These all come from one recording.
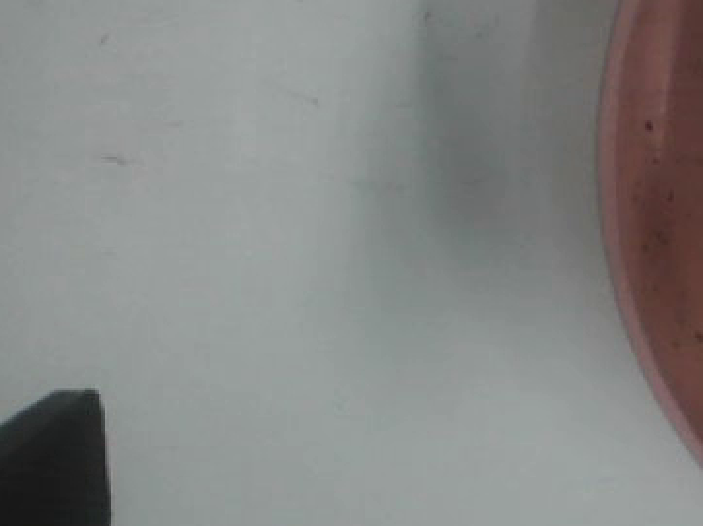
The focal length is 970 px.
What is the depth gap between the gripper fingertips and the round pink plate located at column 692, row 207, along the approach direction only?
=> Close to 9.5 cm.
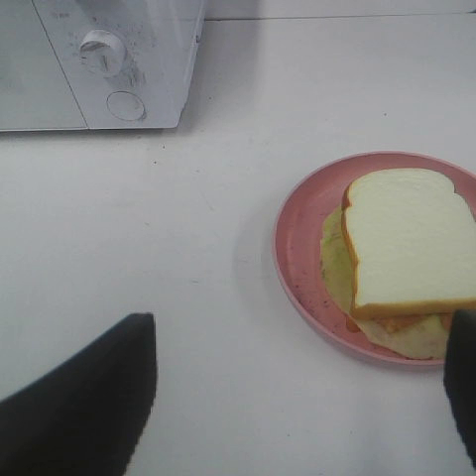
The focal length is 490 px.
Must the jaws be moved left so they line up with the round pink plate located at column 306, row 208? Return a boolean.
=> False
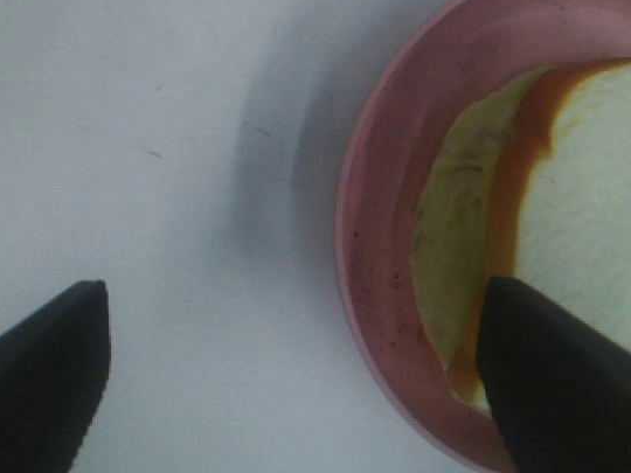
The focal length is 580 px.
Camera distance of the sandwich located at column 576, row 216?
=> It's 21.3 cm away.
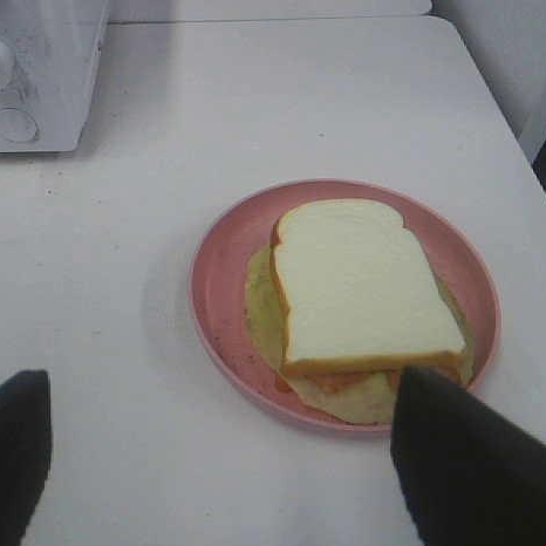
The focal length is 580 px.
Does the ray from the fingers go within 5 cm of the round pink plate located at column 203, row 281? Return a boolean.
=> False
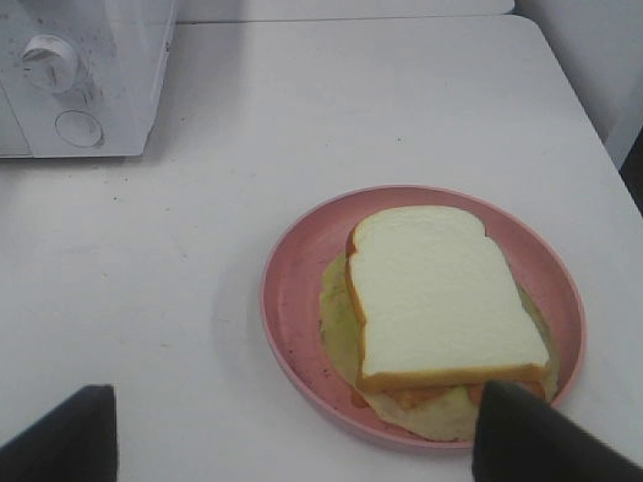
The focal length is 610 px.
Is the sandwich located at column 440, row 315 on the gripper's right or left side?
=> My answer: right.
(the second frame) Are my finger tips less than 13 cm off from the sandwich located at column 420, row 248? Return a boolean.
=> False
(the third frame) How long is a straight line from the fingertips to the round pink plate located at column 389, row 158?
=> Distance is 13.8 cm.
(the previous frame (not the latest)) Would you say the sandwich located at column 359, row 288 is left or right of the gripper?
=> I'm going with right.
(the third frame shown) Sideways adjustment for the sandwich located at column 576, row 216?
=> About 10.3 cm right, I think.
